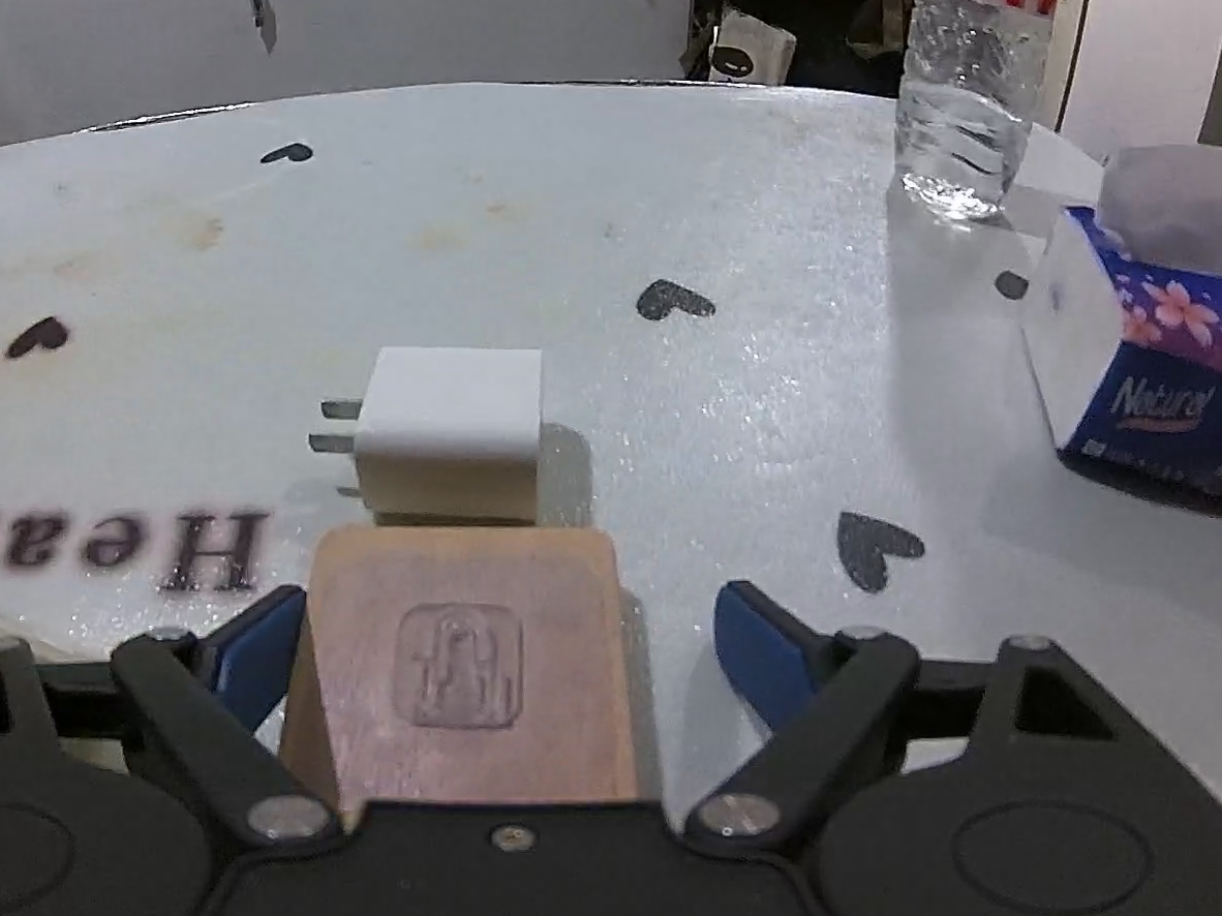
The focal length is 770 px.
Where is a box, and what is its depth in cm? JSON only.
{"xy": [1178, 375], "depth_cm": 15.3}
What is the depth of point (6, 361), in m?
0.232
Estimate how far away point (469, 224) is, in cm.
29.4
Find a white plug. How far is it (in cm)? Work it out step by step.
Pixel: (443, 440)
Edge pixels: (355, 428), (540, 436)
Size in pixels = √((540 − 355)² + (436 − 428)²) = 185 px
Actual size ≈ 4.0 cm
Depth = focal length × actual size / size in pixels = 770 × 4.0 / 185 = 16.6 cm
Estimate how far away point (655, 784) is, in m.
0.129
